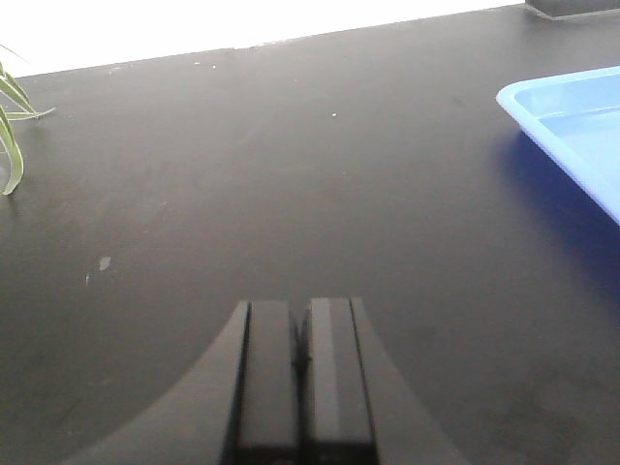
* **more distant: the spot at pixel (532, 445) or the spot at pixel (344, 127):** spot at pixel (344, 127)
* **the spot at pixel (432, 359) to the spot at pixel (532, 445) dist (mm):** 57
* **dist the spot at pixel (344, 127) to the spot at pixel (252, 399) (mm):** 415
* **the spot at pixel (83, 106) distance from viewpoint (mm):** 618
